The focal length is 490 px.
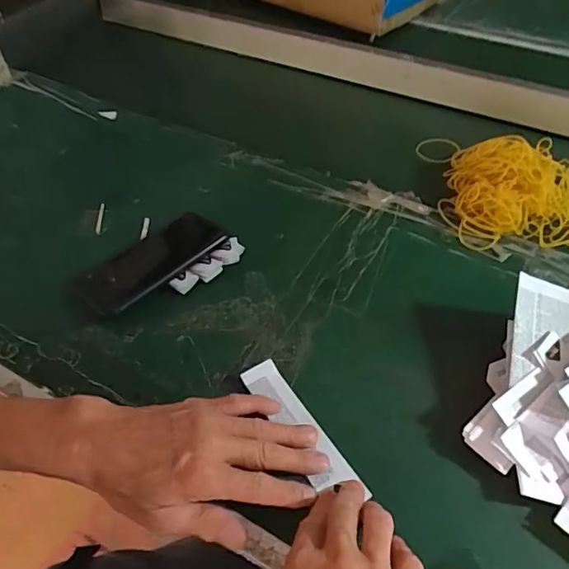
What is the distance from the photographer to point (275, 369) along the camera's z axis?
17.00 inches

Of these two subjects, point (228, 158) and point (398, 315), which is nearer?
point (398, 315)

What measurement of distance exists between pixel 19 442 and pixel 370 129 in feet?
2.237

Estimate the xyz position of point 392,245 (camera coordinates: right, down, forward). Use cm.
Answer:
(12.1, -4.4, 54.8)

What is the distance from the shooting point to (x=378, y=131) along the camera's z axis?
0.797 meters

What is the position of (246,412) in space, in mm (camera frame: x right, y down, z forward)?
(-31, 103, 390)

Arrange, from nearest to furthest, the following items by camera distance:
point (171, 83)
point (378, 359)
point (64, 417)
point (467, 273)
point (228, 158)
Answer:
point (64, 417), point (378, 359), point (467, 273), point (228, 158), point (171, 83)

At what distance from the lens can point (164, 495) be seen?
330mm

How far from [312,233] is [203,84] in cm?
50.0

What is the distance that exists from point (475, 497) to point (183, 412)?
234 millimetres

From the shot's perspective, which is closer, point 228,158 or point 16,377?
point 16,377

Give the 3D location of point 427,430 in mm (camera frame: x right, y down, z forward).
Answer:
(119, 122, 405)

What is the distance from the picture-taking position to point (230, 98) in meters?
0.905

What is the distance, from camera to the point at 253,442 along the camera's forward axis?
0.365 meters

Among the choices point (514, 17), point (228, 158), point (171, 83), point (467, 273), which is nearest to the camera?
point (467, 273)

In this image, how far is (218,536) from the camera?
33.9 centimetres

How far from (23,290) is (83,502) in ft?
2.250

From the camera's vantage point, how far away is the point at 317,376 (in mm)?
438

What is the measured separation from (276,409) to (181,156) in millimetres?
381

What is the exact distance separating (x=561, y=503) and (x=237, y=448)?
0.241 metres

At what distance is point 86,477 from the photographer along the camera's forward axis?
0.341m

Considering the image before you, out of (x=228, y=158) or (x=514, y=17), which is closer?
(x=228, y=158)

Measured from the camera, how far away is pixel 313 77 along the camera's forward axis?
776mm
